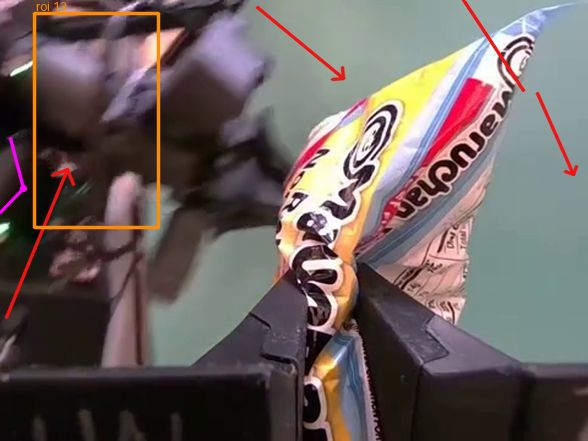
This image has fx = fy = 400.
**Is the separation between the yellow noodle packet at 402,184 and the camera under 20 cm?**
Yep.

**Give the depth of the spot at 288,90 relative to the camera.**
35.9 cm.

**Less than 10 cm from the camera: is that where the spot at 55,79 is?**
Nope.

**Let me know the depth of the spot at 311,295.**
8.4 cm.

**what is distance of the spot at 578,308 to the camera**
18.2 cm.

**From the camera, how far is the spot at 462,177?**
9.4 cm.

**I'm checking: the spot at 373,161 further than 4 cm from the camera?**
Yep.

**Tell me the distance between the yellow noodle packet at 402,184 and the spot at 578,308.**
14.9 cm.

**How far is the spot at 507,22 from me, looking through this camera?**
23.0 cm.

